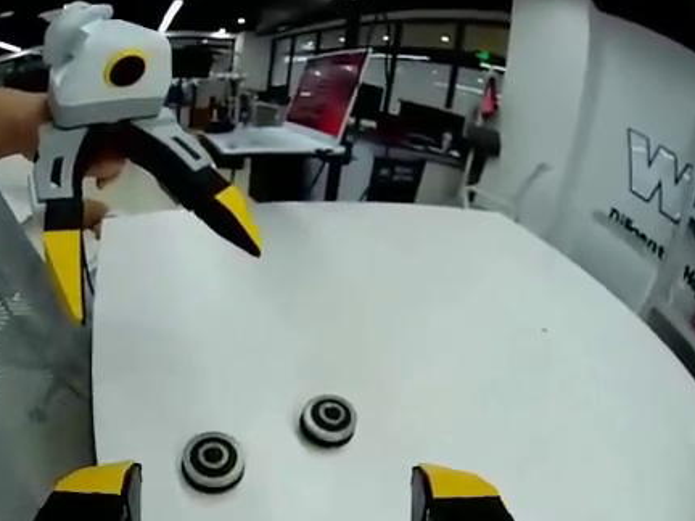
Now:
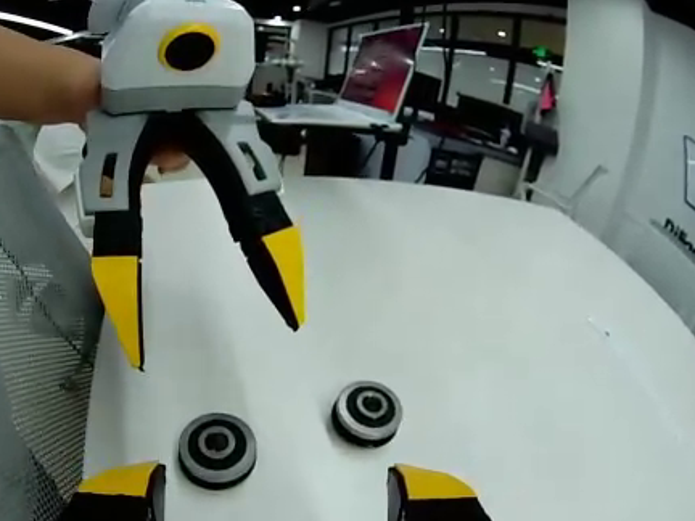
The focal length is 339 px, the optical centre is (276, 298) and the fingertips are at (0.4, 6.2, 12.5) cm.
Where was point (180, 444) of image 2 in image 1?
[183, 458]
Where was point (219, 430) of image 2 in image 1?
[214, 445]
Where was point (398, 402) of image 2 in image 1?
[353, 410]
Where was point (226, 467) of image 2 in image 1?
[222, 474]
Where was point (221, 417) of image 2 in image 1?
[214, 435]
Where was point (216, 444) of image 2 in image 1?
[213, 457]
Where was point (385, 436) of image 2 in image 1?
[344, 438]
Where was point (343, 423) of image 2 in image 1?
[309, 430]
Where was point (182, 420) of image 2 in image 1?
[182, 439]
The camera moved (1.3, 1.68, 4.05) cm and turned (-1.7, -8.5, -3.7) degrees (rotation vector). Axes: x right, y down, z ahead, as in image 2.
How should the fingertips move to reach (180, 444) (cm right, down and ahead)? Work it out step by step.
Same point in image 1: (183, 458)
Lens distortion: too large to triangulate
Depth by eye ~ 16.4 cm
Right of the camera ~ -5.1 cm
Down from the camera ~ 7.8 cm
Offset = (right, down, depth) - fingertips = (-5.1, 7.8, 16.4) - (0.4, 6.2, 12.5) = (-5.5, 1.6, 3.9) cm
Between the fingers? no
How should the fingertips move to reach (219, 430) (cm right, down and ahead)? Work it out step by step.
Same point in image 1: (214, 445)
Lens distortion: too large to triangulate
Depth by eye ~ 17.0 cm
Right of the camera ~ -3.0 cm
Down from the camera ~ 7.0 cm
Offset = (right, down, depth) - fingertips = (-3.0, 7.0, 17.0) - (0.4, 6.2, 12.5) = (-3.4, 0.8, 4.5) cm
Between the fingers? no
